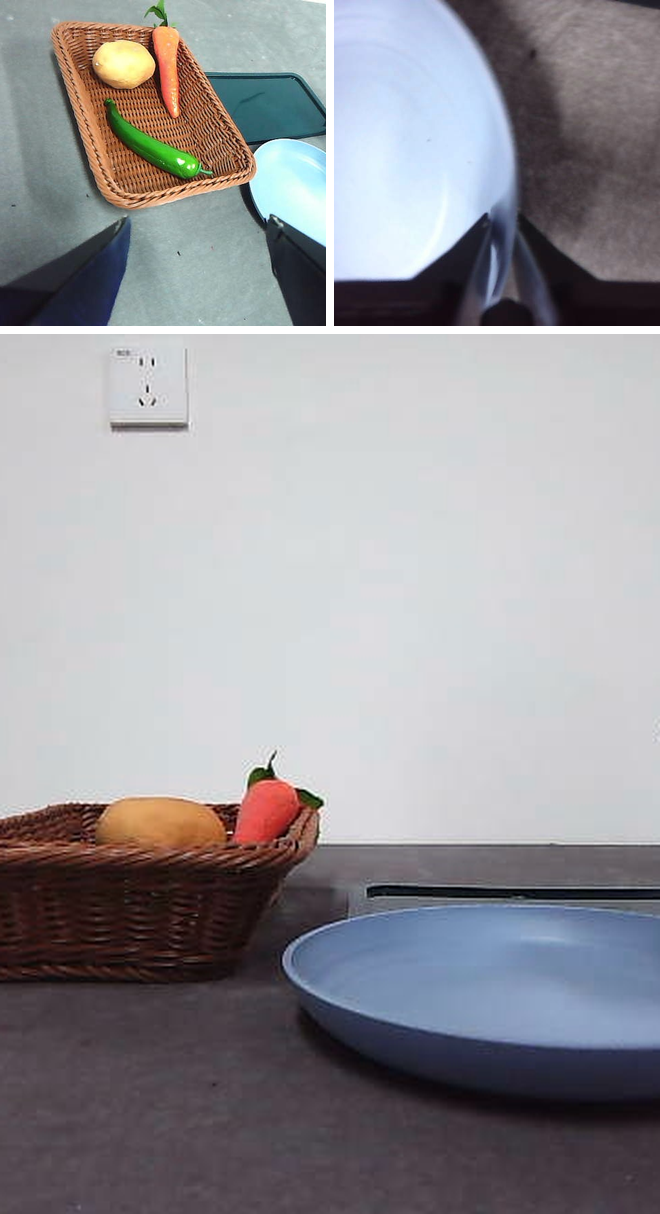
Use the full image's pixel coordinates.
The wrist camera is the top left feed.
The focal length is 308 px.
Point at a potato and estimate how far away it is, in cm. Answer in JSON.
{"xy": [123, 64], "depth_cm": 40.1}
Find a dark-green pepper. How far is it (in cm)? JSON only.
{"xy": [155, 147], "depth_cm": 37.1}
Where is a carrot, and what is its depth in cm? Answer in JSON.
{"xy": [166, 64], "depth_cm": 44.5}
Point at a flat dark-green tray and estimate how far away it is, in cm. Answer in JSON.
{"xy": [268, 105], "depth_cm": 56.5}
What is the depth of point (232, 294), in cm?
34.3
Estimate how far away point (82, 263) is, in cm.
8.9
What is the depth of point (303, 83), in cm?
64.4
